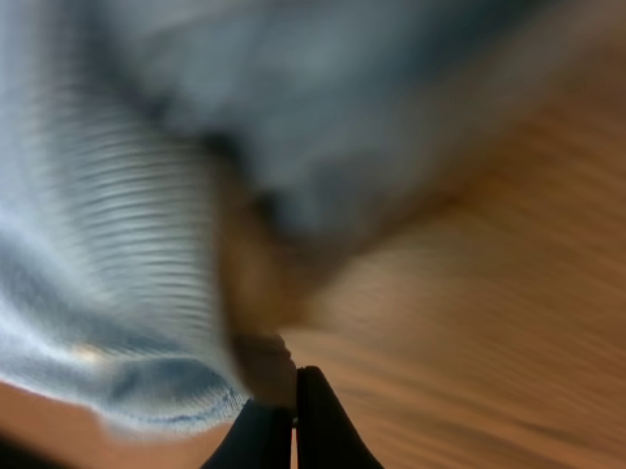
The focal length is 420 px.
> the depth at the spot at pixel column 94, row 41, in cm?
Around 9.6 centimetres
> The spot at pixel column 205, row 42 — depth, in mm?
Around 91 millimetres
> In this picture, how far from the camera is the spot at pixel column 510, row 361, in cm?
Around 12.0 centimetres
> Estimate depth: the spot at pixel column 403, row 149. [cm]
Around 9.5 centimetres
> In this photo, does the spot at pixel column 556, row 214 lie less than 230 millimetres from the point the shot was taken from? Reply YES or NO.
YES
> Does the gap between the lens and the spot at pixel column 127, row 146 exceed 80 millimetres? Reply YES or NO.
YES
